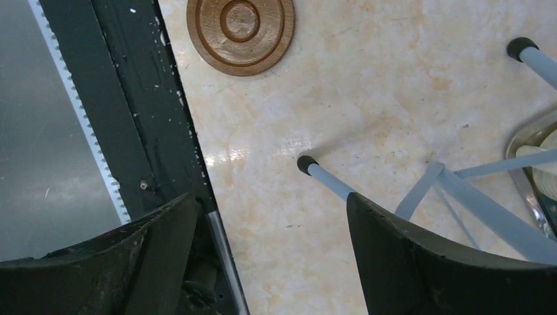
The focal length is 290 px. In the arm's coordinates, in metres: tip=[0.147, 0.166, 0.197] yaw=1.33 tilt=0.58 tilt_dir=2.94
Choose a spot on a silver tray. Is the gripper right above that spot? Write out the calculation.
Silver tray: at (531, 134)
Where the gripper would land: (277, 131)
Error right in the picture: about 0.276 m
Error up in the picture: about 0.004 m
Picture right, in the arm's axes = (cos(yaw), sin(yaw)) = (cos(1.33), sin(1.33)) = (0.238, 0.971)
Picture up, in the arm's axes = (-sin(yaw), cos(yaw)) = (-0.971, 0.238)
Move = error right * picture right + error up * picture up = 0.276 * (0.238, 0.971) + 0.004 * (-0.971, 0.238) = (0.062, 0.269) m
Goal = tip + move = (0.147, 0.166) + (0.062, 0.269) = (0.209, 0.435) m
Length of the move = sqrt(0.062^2 + 0.269^2) = 0.276 m
Lined up (within 0.02 m)? 0.276 >= 0.02, so no
